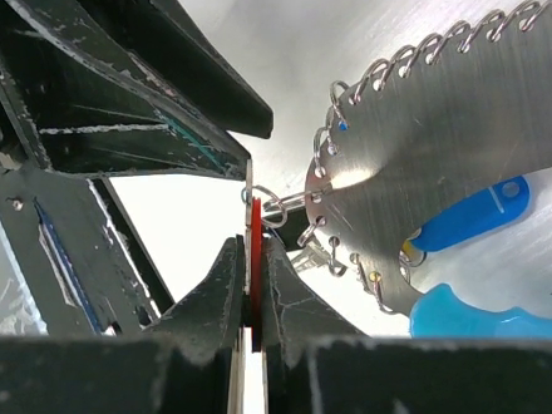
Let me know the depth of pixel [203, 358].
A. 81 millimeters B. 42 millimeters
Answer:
B
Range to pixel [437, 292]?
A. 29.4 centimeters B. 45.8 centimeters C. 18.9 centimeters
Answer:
C
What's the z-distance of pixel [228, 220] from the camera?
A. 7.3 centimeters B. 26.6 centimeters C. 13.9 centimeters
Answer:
B
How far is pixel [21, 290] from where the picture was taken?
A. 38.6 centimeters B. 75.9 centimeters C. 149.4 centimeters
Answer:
A
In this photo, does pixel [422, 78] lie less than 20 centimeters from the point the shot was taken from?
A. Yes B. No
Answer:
A
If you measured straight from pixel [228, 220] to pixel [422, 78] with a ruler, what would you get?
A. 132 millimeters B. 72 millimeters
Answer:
A
